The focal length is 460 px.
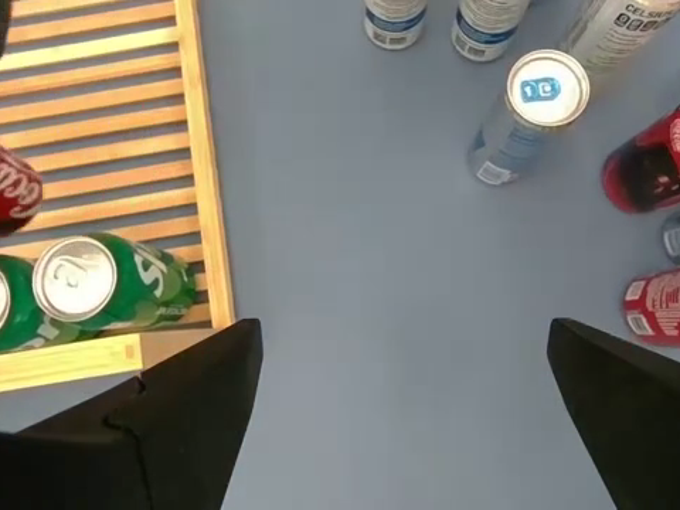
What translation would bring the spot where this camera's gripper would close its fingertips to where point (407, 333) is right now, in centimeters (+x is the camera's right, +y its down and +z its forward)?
(4.3, 4.8, 28.8)

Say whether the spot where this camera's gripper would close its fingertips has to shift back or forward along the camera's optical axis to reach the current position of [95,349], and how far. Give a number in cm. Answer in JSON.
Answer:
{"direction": "forward", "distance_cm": 13.0}

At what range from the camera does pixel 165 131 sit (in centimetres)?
43.2

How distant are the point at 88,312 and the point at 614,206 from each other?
1.390 feet

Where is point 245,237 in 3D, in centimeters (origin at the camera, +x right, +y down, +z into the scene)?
(-8.4, -1.6, 41.9)

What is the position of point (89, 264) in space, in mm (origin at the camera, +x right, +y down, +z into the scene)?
(-155, 6, 291)

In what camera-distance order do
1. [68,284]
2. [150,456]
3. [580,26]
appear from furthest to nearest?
[580,26] → [68,284] → [150,456]

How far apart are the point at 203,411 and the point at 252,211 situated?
0.355 meters

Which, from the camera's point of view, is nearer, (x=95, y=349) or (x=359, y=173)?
(x=95, y=349)

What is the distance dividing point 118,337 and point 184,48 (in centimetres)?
30.3

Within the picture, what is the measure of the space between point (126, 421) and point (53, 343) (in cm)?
31.9

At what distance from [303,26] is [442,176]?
0.199 metres

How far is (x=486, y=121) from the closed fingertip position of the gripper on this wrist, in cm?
28.3

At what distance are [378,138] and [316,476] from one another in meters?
0.302

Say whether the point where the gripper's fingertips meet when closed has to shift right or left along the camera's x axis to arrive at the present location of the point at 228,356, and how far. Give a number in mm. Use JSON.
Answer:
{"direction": "left", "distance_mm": 37}

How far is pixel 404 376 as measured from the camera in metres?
0.391

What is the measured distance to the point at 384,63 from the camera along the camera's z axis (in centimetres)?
43.3

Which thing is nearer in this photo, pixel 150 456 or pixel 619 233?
pixel 150 456

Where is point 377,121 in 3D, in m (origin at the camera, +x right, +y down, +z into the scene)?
(0.035, -0.124, 0.426)

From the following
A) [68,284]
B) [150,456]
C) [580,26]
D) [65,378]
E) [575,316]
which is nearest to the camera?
[150,456]

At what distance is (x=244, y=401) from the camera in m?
0.096

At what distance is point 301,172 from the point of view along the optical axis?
0.424 meters

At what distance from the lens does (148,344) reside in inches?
9.70

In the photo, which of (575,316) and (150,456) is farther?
(575,316)

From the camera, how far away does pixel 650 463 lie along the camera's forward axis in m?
0.071

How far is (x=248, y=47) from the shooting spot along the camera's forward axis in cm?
44.5

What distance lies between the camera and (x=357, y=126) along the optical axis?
427 millimetres
